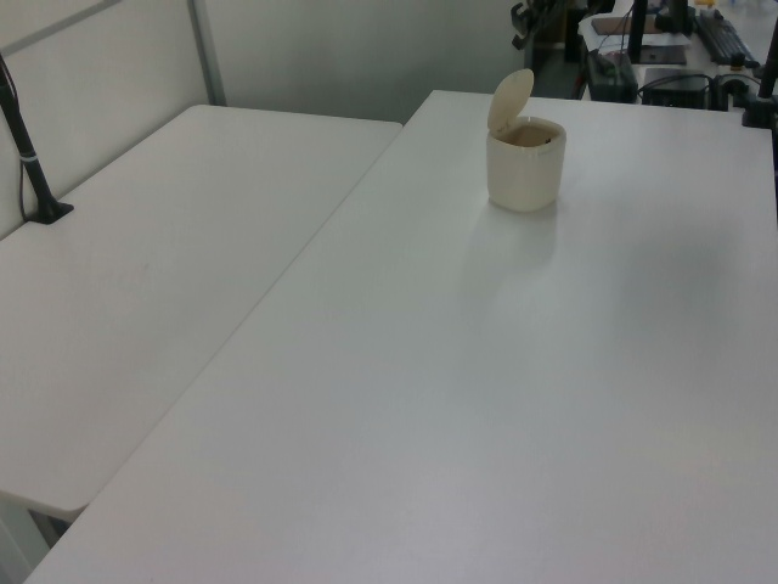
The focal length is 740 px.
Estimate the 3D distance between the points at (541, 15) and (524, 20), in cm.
3.7
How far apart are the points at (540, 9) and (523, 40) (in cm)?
8.0
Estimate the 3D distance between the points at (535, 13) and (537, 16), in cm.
1.2
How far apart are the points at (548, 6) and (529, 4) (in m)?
0.044
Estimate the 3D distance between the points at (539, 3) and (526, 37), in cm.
8.8
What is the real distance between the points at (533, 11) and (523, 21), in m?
0.024
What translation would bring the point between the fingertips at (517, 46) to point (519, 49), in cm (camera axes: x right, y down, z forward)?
0.3, 0.7, -0.9
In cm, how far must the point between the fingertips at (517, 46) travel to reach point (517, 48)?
1.5
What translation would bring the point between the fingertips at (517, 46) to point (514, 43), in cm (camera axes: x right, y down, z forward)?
-0.7, -0.1, -1.6
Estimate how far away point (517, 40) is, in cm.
130.7
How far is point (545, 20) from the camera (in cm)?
126.7
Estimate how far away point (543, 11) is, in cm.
123.2
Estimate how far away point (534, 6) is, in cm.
121.7
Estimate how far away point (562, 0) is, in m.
1.202
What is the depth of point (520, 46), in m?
1.316
